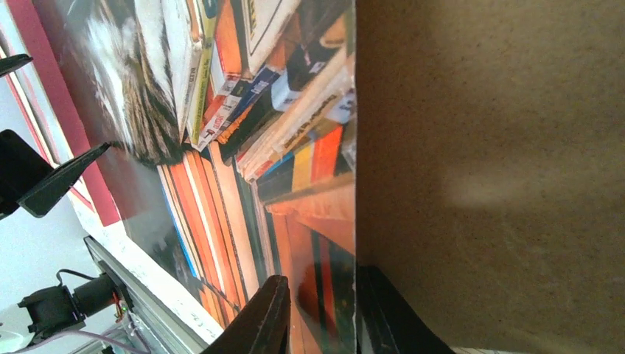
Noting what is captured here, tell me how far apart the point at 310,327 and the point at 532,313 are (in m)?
0.079

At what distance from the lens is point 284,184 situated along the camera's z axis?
11.0cm

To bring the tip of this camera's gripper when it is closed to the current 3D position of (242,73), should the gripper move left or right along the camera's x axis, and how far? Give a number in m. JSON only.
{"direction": "left", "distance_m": 0.026}

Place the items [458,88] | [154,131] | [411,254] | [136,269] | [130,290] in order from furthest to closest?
[130,290] → [136,269] → [154,131] → [411,254] → [458,88]

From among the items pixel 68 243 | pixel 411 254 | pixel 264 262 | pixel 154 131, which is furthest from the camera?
pixel 68 243

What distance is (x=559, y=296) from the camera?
0.062 m

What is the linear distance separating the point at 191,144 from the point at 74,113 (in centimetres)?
27.6

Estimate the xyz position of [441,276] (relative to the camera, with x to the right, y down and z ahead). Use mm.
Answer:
(32, 24, 80)

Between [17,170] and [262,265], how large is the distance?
0.948 ft

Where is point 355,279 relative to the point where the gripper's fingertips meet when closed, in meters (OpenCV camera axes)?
(0.011, -0.004, 0.001)

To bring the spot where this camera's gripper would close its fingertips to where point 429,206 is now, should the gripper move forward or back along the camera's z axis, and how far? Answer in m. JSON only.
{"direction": "back", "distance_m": 0.020}

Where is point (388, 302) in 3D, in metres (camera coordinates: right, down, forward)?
(0.016, 0.026, 0.067)

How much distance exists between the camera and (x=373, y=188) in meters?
0.086

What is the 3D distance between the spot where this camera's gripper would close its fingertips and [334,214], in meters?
0.024

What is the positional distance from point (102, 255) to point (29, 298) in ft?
0.485

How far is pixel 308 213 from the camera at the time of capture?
105 mm

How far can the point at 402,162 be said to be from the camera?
77mm

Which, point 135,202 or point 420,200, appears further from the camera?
point 135,202

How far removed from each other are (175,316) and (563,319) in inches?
14.99

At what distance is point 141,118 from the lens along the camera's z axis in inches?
7.76

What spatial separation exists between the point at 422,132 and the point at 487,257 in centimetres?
3.1

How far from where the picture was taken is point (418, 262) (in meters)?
0.084

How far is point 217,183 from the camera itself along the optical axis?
0.151 metres

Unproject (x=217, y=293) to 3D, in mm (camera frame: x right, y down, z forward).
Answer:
(-65, 76, 211)

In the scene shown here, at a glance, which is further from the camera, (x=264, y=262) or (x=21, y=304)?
(x=21, y=304)

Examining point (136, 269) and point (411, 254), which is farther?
point (136, 269)

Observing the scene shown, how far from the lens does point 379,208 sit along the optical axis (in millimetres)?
87
